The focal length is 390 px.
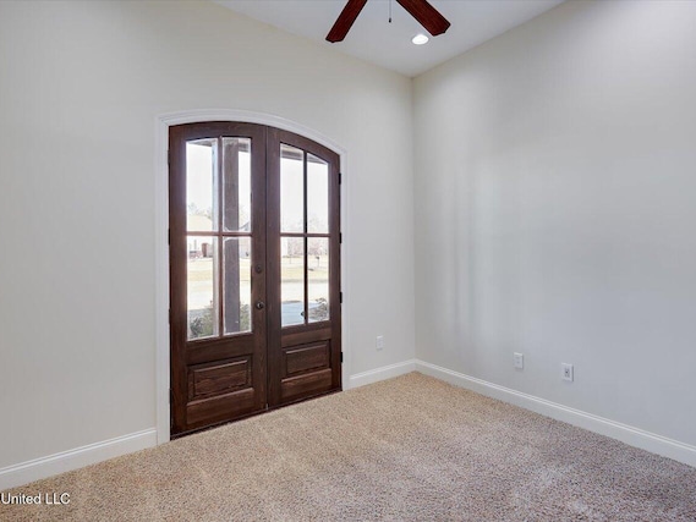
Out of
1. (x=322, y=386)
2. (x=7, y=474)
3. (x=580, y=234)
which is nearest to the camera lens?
(x=7, y=474)

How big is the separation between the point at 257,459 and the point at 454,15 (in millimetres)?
3383

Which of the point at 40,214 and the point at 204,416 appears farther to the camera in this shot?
the point at 204,416

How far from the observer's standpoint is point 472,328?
11.4ft

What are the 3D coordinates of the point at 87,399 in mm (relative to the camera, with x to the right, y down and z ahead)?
(-1567, 832, 2366)

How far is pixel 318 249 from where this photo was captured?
341cm

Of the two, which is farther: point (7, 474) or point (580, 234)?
point (580, 234)

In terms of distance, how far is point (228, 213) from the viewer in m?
2.91

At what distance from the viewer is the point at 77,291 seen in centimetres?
234

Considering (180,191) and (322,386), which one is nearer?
(180,191)

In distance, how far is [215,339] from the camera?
2843 mm

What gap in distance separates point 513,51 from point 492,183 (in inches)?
41.3

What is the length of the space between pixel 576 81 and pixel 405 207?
1781mm

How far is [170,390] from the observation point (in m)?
2.65

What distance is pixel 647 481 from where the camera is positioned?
2072mm

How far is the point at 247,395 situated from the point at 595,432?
2.50m

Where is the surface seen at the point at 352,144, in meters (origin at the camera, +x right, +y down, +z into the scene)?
(0.05, -1.07, 3.58)

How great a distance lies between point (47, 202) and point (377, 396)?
8.92 ft

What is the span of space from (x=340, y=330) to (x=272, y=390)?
0.79 metres

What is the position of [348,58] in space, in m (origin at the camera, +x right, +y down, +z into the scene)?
(0.00, -1.85, 3.53)

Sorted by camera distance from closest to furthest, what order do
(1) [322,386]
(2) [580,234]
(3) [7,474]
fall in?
(3) [7,474]
(2) [580,234]
(1) [322,386]

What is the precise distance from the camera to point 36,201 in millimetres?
2217

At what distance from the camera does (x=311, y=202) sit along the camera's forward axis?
337 cm
